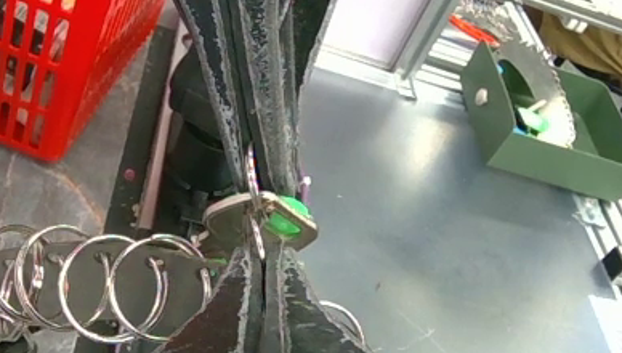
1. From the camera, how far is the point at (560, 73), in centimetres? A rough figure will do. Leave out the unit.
98
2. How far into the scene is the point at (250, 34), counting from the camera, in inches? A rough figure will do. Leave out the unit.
6
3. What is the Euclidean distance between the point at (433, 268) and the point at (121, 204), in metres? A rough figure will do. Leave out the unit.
0.30
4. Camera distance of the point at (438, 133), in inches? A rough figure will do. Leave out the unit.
34
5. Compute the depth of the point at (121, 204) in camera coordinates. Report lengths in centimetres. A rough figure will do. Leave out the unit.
58
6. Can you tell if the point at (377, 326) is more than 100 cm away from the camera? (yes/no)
no
